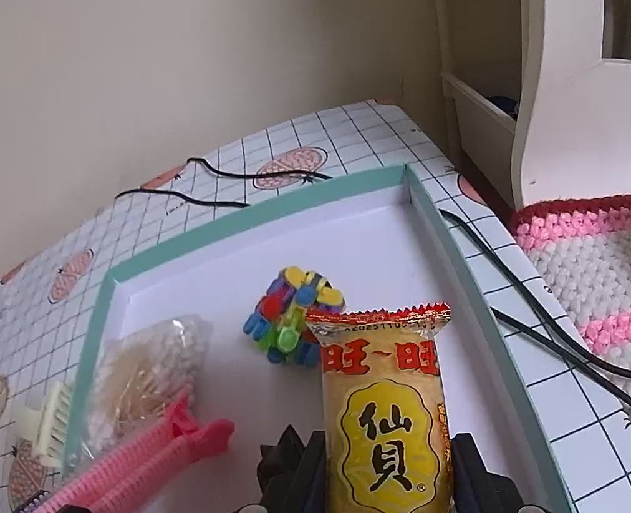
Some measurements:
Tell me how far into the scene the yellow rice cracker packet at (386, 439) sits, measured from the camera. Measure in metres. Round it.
0.10 m.
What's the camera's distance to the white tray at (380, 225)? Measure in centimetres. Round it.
24 cm.
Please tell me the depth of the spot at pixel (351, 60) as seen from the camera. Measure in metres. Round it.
0.43 m.
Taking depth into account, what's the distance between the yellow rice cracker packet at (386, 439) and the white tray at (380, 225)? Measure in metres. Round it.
0.16 m.
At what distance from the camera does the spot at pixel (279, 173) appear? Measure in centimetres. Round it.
34 cm.
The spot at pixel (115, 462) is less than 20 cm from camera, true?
Yep.
